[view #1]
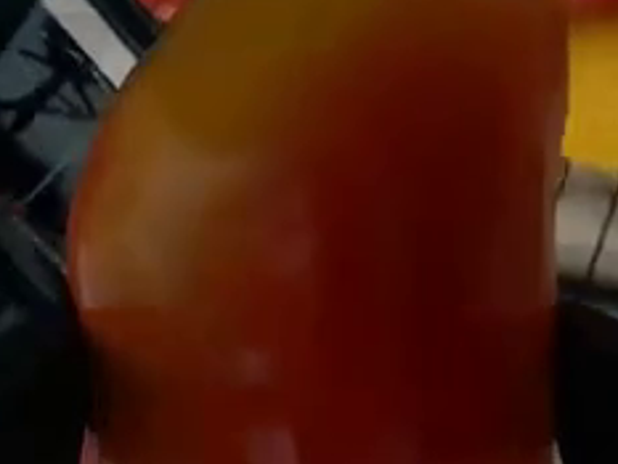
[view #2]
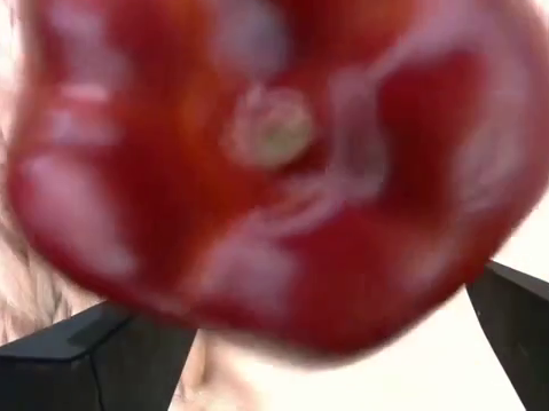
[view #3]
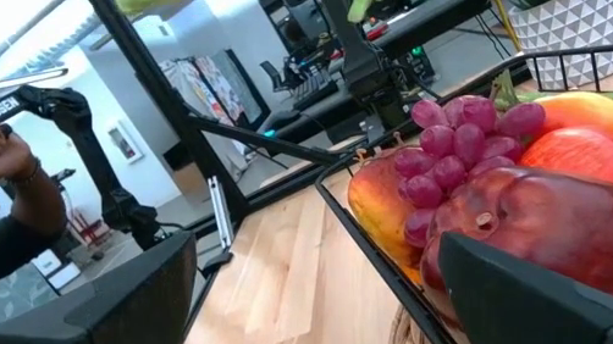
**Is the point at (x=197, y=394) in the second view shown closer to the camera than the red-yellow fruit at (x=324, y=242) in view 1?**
no

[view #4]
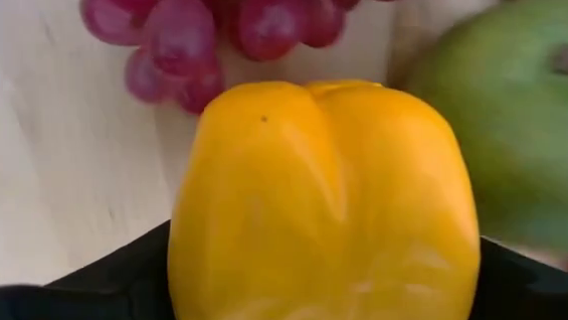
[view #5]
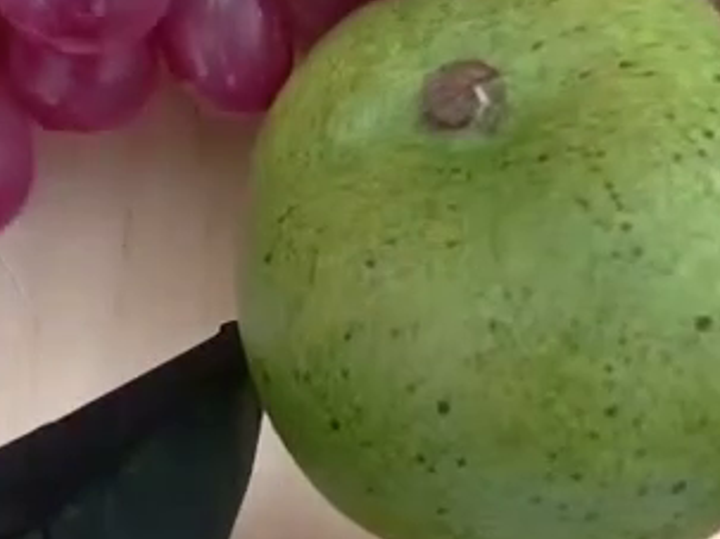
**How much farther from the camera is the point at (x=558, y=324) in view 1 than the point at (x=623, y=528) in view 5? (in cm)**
2.9

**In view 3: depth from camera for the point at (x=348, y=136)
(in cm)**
107.0

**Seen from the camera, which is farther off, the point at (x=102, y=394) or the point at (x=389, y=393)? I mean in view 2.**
point at (x=389, y=393)

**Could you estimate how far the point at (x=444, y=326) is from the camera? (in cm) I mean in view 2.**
12.4

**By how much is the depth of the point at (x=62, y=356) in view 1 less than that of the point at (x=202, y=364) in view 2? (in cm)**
4.0

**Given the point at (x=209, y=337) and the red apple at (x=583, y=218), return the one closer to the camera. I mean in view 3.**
red apple at (x=583, y=218)

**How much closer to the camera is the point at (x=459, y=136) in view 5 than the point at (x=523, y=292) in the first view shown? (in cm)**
2.3

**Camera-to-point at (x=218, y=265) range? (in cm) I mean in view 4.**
6.0

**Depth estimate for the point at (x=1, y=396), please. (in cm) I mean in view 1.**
7.5

